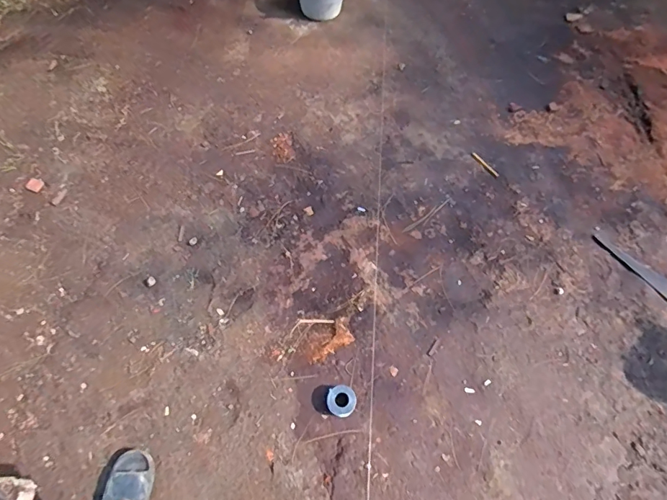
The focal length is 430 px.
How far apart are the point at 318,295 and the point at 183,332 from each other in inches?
16.89

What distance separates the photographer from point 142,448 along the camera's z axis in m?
1.152

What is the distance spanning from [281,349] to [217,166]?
2.358ft

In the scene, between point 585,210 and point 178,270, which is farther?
point 585,210

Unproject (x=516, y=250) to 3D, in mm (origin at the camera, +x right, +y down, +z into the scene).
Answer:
(627, 1, 1478)

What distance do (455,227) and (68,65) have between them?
62.50 inches

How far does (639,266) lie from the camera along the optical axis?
1458 millimetres

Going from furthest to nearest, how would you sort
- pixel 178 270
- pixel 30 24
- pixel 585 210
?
1. pixel 30 24
2. pixel 585 210
3. pixel 178 270

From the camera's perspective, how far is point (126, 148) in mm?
1568

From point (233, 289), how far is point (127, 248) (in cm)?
37.2

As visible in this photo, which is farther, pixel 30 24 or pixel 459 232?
pixel 30 24

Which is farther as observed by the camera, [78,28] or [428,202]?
[78,28]

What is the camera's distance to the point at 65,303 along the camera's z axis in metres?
1.310

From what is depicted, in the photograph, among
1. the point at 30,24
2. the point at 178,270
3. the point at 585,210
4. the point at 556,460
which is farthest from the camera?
the point at 30,24

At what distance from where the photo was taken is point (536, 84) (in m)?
1.790

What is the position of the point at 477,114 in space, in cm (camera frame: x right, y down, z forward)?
(58.2, -54.7, 174.1)

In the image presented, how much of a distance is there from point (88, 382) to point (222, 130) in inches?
38.39

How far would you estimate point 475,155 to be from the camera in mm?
1643

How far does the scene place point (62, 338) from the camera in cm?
125.9

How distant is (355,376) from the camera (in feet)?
4.226

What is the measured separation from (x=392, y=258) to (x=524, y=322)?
1.517ft

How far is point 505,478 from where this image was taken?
1181 mm

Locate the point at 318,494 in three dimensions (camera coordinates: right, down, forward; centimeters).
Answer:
(-4.1, 65.0, 114.9)
